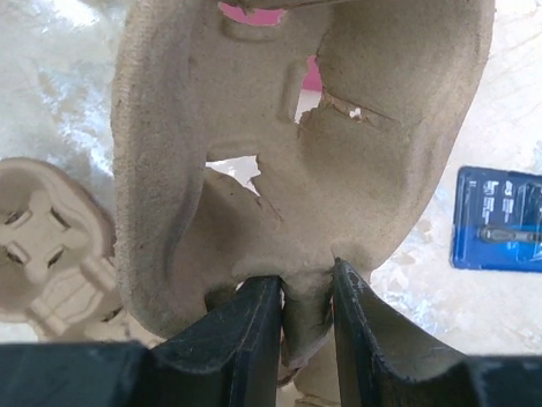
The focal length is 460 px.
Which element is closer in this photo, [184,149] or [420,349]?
[420,349]

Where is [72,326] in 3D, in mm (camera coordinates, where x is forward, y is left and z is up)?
(337, 142, -89)

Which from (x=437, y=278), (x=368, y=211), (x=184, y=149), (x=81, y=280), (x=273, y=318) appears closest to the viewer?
(x=184, y=149)

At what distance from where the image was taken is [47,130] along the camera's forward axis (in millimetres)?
395

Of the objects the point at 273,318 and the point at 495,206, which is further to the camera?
the point at 495,206

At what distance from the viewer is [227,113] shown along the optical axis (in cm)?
14.0

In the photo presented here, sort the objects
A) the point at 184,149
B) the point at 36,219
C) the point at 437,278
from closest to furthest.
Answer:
the point at 184,149 → the point at 36,219 → the point at 437,278

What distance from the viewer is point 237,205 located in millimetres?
138

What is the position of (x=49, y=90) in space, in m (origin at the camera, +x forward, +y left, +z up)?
(0.395, 0.183, 0.093)

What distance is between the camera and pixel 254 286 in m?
0.116

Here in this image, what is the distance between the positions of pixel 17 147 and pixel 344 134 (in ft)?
1.102

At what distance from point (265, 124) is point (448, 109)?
0.058 meters

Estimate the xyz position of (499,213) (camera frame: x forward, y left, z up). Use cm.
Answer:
(44.5, -23.4, -1.0)

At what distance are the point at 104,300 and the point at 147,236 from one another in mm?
280

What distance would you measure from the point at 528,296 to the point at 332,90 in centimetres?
42.1

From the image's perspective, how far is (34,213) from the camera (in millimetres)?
378

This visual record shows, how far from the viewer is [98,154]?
40.0cm

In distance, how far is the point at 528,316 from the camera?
17.97 inches

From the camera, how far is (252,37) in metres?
0.130

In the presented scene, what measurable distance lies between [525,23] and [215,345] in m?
0.507

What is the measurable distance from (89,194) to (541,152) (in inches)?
17.48

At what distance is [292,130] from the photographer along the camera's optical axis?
155 millimetres

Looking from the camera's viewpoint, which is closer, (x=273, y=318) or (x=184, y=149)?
(x=184, y=149)
